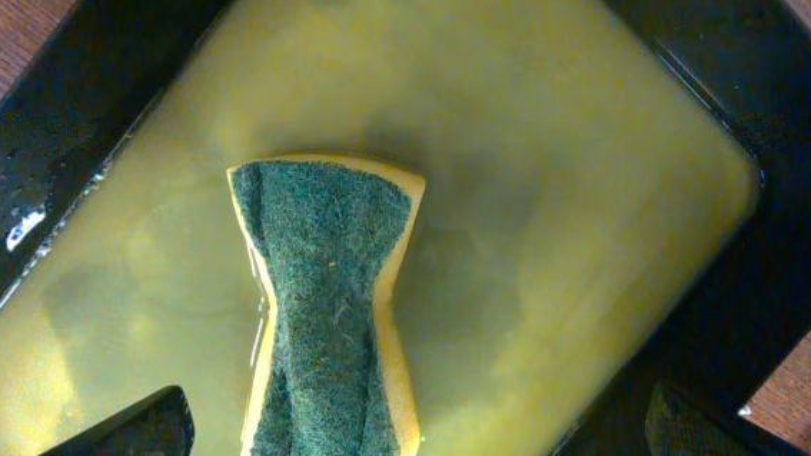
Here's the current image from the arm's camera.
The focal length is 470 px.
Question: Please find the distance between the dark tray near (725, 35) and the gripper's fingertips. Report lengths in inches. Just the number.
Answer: 5.2

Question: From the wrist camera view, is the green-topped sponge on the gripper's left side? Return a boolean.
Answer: true

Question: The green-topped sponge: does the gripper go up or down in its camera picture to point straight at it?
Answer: up

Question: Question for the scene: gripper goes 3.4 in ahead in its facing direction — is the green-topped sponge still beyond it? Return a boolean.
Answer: false

